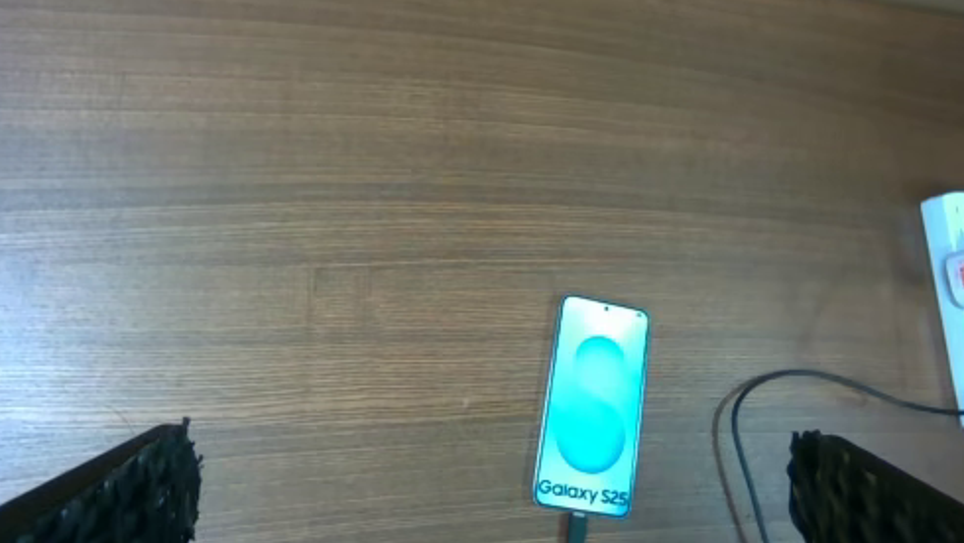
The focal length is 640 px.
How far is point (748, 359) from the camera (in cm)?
49.8
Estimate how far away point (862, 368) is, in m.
0.523
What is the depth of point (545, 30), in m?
0.530
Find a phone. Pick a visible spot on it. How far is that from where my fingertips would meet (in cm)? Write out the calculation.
Where the fingertips would meet: at (500, 463), depth ≈ 9.5 cm
Phone: at (595, 394), depth ≈ 45.1 cm
Forward = object depth − fingertip depth = 45.1 − 9.5 = 35.6 cm
Right of the fingertips ≈ 6.3 cm
Down from the fingertips ≈ 7.7 cm
Total distance = √(forward² + right² + down²) = √(35.6² + 6.3² + 7.7²) = 37.0 cm
